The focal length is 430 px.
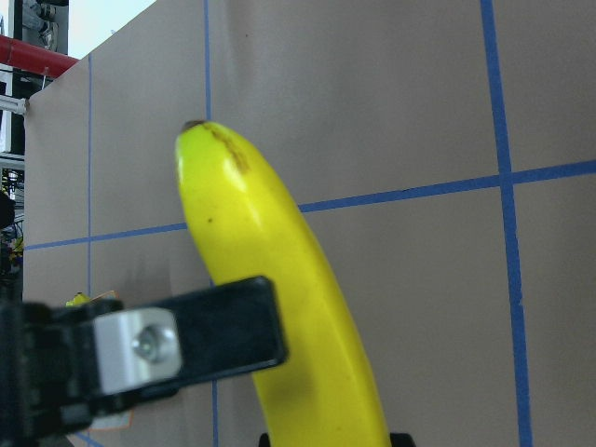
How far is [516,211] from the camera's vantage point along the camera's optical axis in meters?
0.358

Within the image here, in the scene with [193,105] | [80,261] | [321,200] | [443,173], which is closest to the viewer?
[443,173]

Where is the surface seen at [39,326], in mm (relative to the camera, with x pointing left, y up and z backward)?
(66, -27, -110)

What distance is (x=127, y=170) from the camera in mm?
791

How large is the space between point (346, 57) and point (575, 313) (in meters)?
0.334

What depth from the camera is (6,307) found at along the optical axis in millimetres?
109

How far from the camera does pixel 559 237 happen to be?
0.338 meters

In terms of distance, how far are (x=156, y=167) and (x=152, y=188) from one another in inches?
1.48

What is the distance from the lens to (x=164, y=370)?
0.103 m

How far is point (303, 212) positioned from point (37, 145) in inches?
35.88

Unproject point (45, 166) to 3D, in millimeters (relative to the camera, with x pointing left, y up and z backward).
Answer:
(625, 138, -1058)

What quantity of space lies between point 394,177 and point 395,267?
9.1 centimetres

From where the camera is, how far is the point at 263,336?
0.099 metres

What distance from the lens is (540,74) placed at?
0.350 m

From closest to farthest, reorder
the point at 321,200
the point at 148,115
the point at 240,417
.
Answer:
the point at 321,200 → the point at 240,417 → the point at 148,115

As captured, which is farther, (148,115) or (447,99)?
(148,115)

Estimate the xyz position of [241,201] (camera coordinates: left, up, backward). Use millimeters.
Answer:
(19, 7, -147)

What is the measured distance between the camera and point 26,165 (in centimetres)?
115.0

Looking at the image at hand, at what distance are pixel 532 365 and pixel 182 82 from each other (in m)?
0.608

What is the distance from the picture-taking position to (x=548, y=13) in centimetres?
34.8

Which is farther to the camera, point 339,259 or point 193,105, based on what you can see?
point 193,105

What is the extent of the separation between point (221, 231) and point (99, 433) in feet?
2.786

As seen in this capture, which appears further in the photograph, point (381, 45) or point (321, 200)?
point (321, 200)
